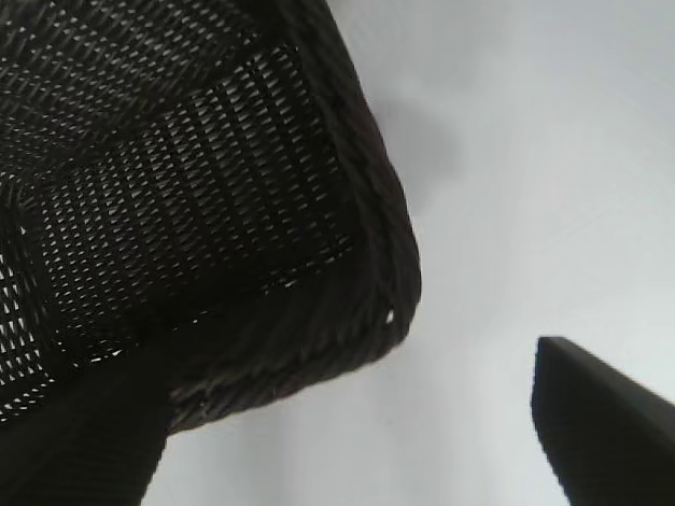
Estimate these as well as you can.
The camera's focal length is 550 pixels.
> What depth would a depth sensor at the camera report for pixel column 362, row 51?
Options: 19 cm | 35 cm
35 cm
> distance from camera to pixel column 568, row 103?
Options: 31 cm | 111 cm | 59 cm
31 cm
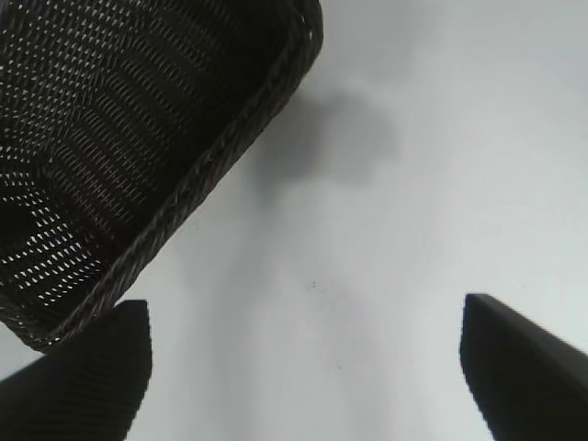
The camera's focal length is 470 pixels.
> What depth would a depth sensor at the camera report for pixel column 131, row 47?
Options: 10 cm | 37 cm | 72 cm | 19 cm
37 cm
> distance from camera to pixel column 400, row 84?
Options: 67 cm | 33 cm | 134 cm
33 cm
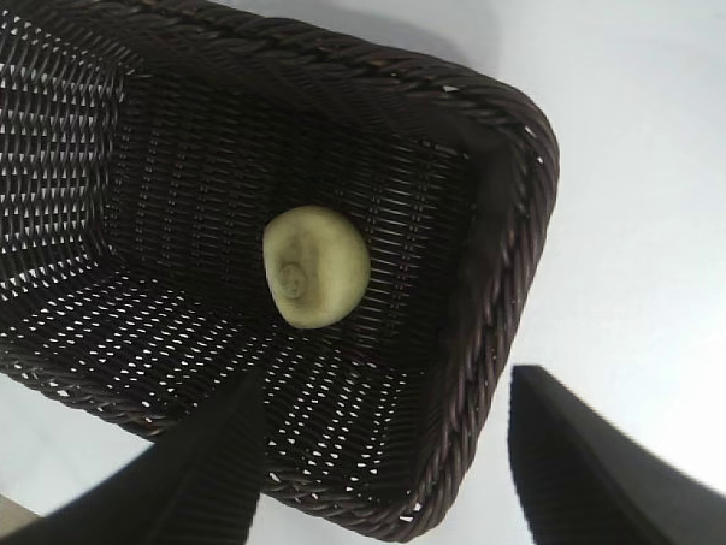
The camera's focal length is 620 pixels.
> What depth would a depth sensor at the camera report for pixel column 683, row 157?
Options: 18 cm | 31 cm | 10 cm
31 cm
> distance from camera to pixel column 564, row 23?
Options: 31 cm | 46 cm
31 cm
